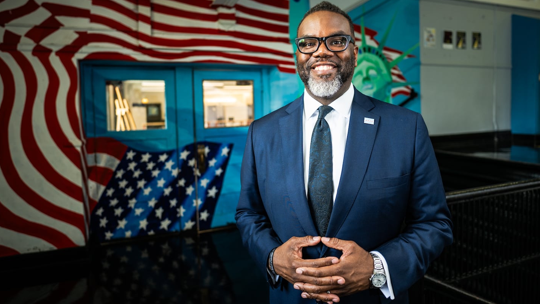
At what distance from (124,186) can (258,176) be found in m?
3.47

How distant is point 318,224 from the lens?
1.15 metres

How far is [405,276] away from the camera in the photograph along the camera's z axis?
105 centimetres

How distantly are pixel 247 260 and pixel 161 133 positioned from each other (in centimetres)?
195

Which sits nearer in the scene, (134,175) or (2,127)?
(2,127)

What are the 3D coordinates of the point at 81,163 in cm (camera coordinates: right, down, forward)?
(-206, 13, 382)

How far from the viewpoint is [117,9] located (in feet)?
13.0

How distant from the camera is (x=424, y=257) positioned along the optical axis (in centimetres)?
110

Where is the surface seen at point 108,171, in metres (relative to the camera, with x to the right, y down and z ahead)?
(-1.94, 0.23, 4.22)

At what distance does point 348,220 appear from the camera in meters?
1.10

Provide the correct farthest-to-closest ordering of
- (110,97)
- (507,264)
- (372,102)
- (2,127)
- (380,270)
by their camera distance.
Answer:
(110,97), (2,127), (507,264), (372,102), (380,270)

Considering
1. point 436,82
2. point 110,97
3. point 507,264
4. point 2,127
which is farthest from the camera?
point 436,82

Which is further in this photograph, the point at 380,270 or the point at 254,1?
the point at 254,1

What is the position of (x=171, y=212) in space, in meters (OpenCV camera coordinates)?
(-1.27, 0.78, 4.52)

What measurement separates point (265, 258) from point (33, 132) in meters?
3.55

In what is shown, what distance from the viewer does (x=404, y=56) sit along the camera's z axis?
616cm

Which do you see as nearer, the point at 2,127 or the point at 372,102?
the point at 372,102

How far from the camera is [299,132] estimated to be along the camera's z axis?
1246 millimetres

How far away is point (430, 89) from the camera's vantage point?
20.8ft

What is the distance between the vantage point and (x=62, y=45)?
3708mm

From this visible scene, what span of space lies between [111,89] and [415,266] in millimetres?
4148

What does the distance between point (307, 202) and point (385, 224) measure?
0.85 feet

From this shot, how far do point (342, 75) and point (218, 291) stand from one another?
8.08 ft
